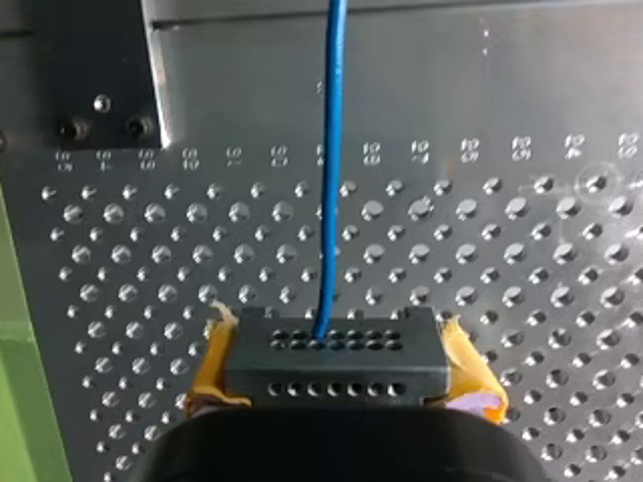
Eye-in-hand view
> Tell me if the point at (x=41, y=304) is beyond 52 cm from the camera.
No
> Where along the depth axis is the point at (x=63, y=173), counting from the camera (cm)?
27.8 cm
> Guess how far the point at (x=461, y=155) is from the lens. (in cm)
24.9 cm
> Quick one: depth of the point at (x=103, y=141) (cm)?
26.6 cm
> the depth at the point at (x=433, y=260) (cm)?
26.4 cm
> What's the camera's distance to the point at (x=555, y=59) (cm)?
23.3 cm
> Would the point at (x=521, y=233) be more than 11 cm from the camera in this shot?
Yes
